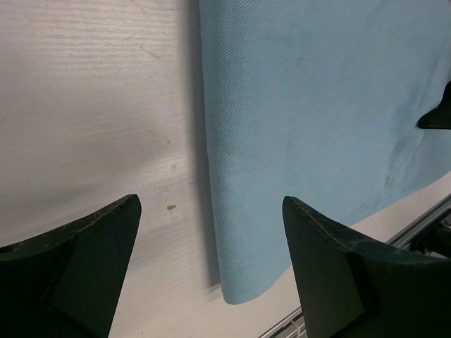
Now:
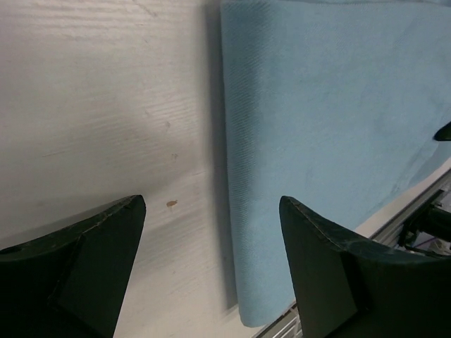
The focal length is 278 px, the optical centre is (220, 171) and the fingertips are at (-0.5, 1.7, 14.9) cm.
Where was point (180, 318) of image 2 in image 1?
[180, 314]
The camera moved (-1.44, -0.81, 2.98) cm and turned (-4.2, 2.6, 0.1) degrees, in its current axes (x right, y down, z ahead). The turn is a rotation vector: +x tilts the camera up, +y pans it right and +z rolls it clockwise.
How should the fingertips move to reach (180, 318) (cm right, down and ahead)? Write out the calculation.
Same point in image 1: (180, 314)
Lens distortion: small
Corrected for the turn = (180, 314) rotated by (4.2, -2.6, -0.1) degrees = (169, 290)
Parallax in y = 290 - 318 = -28 px
Pixels from centre = 290 - 171 = 119 px
Depth = (focal length × move down - pixels from centre × move ahead) / parallax = (278 × (-0.81) - 119 × 2.98) / (-28) = (-225.18 - 354.62) / (-28) = -579.8 / (-28) = 20.7 cm
Right of the camera ≈ -3.0 cm
Down from the camera ≈ 11.1 cm
Offset = (right, down, depth) - fingertips = (-3.0, 11.1, 20.7) - (-0.5, 1.7, 14.9) = (-2.5, 9.4, 5.8) cm
Would closing now pinch that exact spot? no
